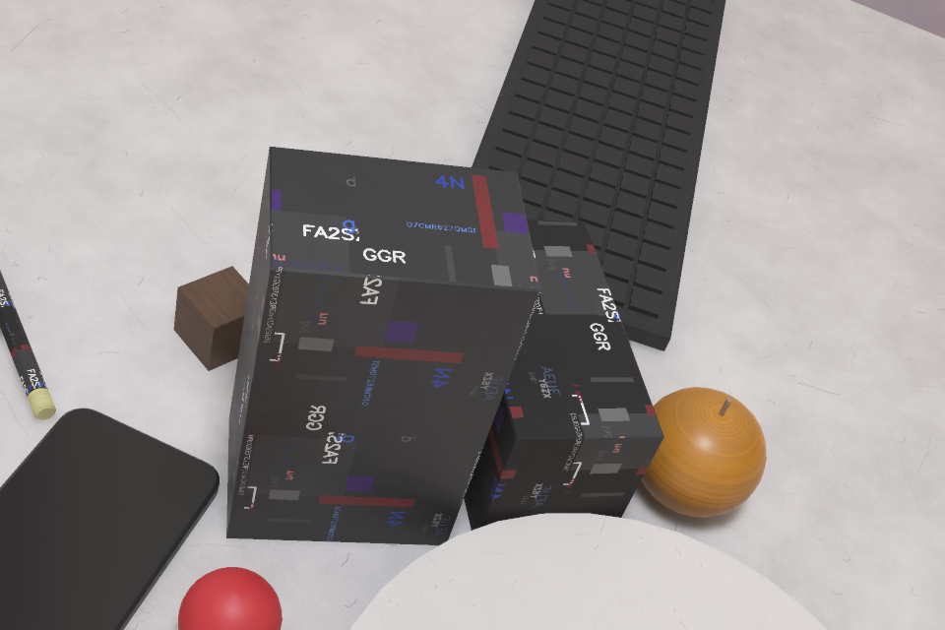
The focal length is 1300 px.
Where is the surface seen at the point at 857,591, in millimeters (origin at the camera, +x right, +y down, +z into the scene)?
(181, 130, 609)

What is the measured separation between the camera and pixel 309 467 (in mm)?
520

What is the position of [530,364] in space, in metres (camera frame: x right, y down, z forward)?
(0.025, 0.021, 0.555)

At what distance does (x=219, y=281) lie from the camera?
61.1 centimetres

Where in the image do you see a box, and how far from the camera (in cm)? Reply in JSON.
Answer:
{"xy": [373, 346], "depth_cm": 47.1}

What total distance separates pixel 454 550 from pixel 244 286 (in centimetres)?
16.4

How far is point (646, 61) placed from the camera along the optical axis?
85.8 centimetres

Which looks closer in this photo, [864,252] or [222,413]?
[222,413]

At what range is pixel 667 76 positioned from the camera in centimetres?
84.6

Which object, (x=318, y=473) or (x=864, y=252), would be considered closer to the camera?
(x=318, y=473)

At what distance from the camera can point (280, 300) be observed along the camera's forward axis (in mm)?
449

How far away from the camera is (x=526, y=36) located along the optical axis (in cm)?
84.5

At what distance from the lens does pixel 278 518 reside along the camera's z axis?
543mm

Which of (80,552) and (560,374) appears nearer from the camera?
(80,552)

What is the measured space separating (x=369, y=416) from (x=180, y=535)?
103 mm

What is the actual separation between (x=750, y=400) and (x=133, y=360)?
12.37 inches

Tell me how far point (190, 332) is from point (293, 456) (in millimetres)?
124

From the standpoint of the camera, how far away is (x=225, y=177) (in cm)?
70.7
